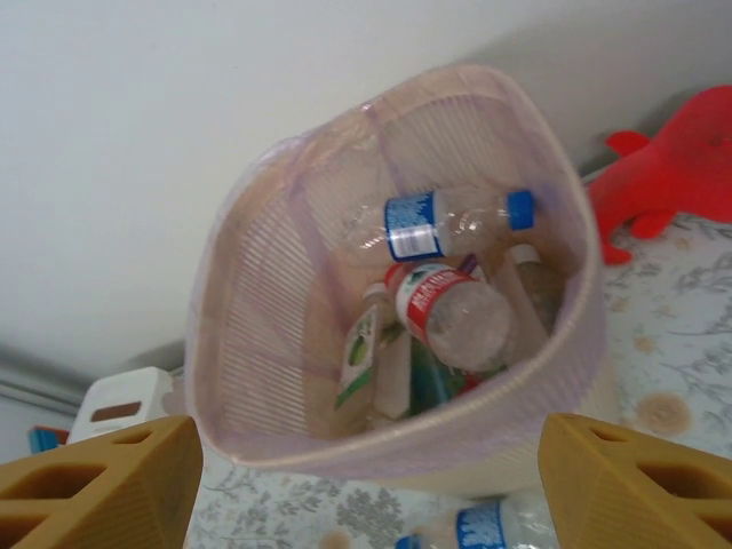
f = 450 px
The arm's lateral step to align the jaws with the blue cap at x=519, y=203 is 11.8 cm right.
For the fingers to line up with the bottle at x=451, y=222, the hand should shift 6.5 cm right.
The bottle at x=451, y=222 appears at a camera distance of 35.4 cm.
Along the gripper's pointing direction, the blue cap at x=519, y=203 lies ahead of the fingertips by 26.9 cm.
